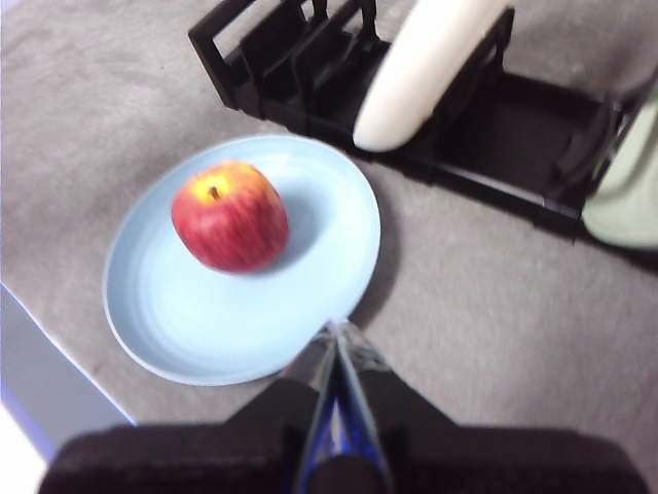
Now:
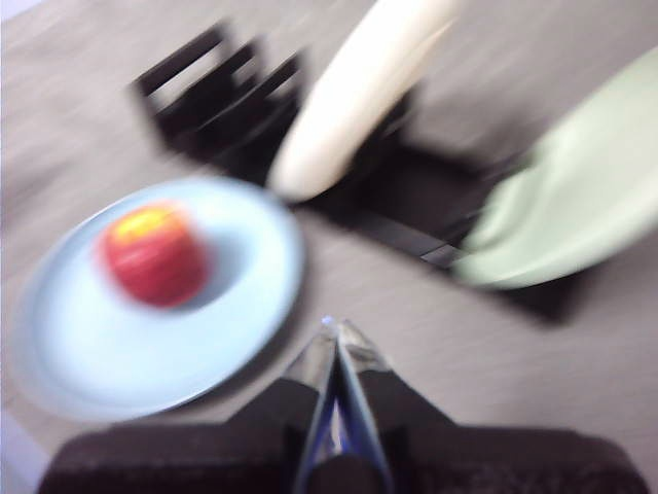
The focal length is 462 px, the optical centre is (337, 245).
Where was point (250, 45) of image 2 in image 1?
out of view
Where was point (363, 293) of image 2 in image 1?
[459, 254]
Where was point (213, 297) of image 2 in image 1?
[291, 261]
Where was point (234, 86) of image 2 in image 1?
[303, 20]
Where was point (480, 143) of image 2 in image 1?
[594, 68]
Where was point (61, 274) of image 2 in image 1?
[141, 236]
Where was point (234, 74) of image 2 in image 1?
[303, 6]
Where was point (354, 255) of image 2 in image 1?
[447, 210]
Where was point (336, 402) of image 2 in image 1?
on the gripper
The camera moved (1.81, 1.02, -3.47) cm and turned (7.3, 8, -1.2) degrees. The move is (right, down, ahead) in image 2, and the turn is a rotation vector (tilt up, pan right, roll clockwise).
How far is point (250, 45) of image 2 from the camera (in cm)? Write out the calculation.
In image 1: out of view, so can't triangulate
Depth: about 45.1 cm
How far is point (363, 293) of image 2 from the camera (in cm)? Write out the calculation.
In image 1: (459, 254)
Lens distortion: small
With the camera's turn undone = (459, 254) rotated by (-7.3, -8, 1.2) degrees = (392, 314)
Parallax in x = 392 - 363 = 29 px
Pixels from centre = 392 - 337 = 55 px
Depth = (focal length * move right - pixels from centre * move ahead) / parallax = (462 * 1.81 - 55 * (-3.47)) / 29 = (836.22 - (-190.85)) / 29 = 1027.07 / 29 = 35.4 cm
